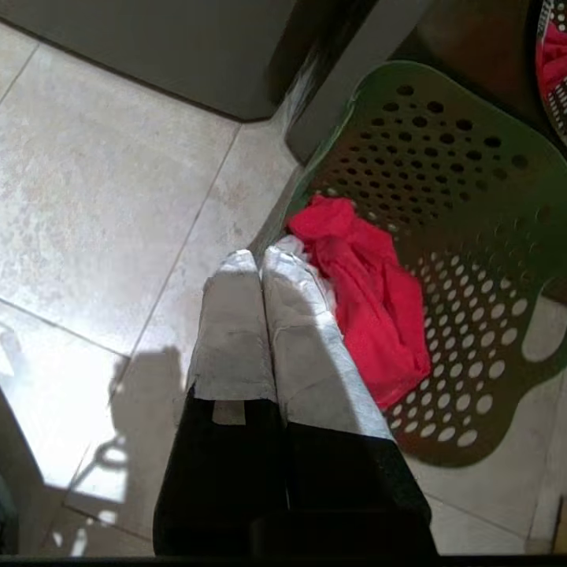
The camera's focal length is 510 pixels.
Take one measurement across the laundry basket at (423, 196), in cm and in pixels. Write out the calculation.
Actual size ~ 35.0 cm
Edge pixels: (361, 82), (529, 389)
Size in pixels = sqrt((529 - 361)**2 + (389 - 82)**2) = 350 px
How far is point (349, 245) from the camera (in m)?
0.72
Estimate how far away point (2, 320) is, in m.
0.68
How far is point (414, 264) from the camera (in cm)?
76.8
